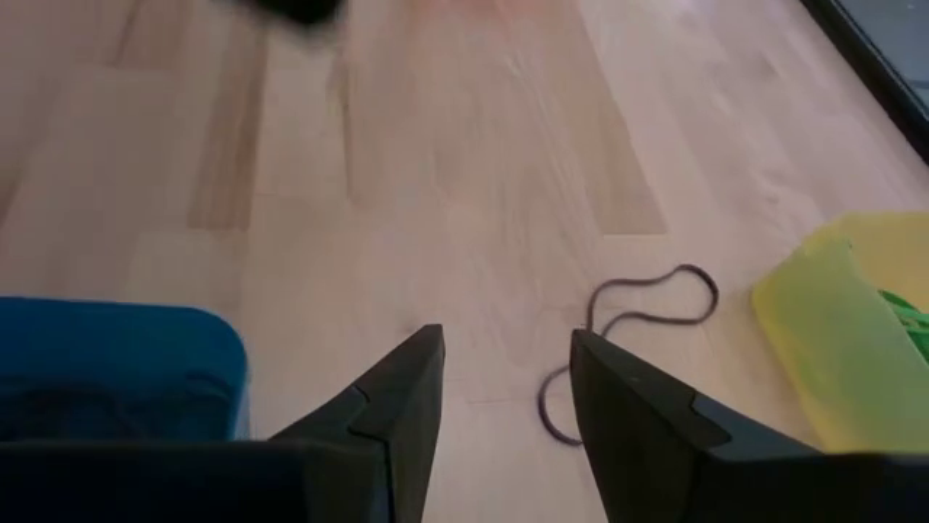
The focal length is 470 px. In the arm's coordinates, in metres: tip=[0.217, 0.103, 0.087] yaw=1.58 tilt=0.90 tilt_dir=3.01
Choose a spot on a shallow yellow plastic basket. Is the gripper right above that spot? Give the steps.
Shallow yellow plastic basket: pixel (852, 361)
Spot straight below the gripper: (449, 431)
Offset right in the image ≈ 0.187 m
Offset up in the image ≈ 0.034 m
Image right, in the arm's axes = (cos(yaw), sin(yaw)) = (cos(1.58), sin(1.58)) = (-0.009, 1.000)
Image up, in the arm's axes = (-sin(yaw), cos(yaw)) = (-1.000, -0.009)
Move = offset right × image right + offset up × image up = 0.187 × (-0.009, 1.000) + 0.034 × (-1.000, -0.009) = (-0.036, 0.187) m
Goal = tip + move = (0.217, 0.103) + (-0.036, 0.187) = (0.181, 0.290) m
Distance to move = √((-0.036)² + 0.187²) = 0.190 m
Lined up (within 0.02 m)? 0.190 ≥ 0.02, so no
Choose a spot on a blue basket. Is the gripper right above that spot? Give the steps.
Blue basket: pixel (121, 371)
Spot straight below the gripper: (449, 431)
Offset right in the image ≈ -0.118 m
Offset up in the image ≈ 0.009 m
Image right, in the arm's axes = (cos(yaw), sin(yaw)) = (cos(1.58), sin(1.58)) = (-0.009, 1.000)
Image up, in the arm's axes = (-sin(yaw), cos(yaw)) = (-1.000, -0.009)
Move = offset right × image right + offset up × image up = -0.118 × (-0.009, 1.000) + 0.009 × (-1.000, -0.009) = (-0.008, -0.118) m
Goal = tip + move = (0.217, 0.103) + (-0.008, -0.118) = (0.209, -0.015) m
Distance to move = √((-0.008)² + (-0.118)²) = 0.118 m
Lined up (within 0.02 m)? 0.118 ≥ 0.02, so no
